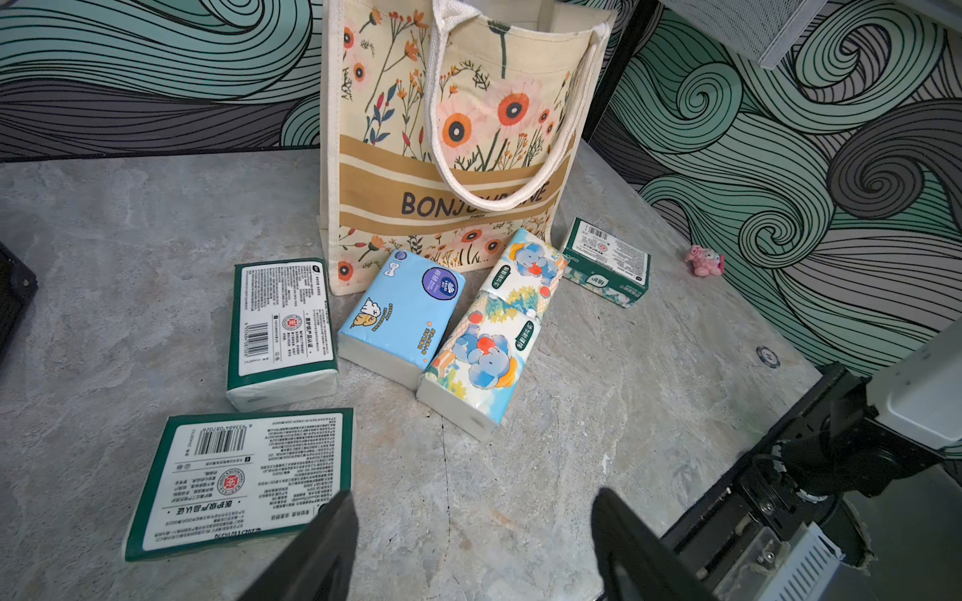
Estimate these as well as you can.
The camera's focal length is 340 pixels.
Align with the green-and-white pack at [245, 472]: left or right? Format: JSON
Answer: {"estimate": "left"}
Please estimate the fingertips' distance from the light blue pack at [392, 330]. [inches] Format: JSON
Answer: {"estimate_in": 10.9}
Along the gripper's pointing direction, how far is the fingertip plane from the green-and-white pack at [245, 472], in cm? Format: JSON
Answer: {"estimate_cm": 11.2}
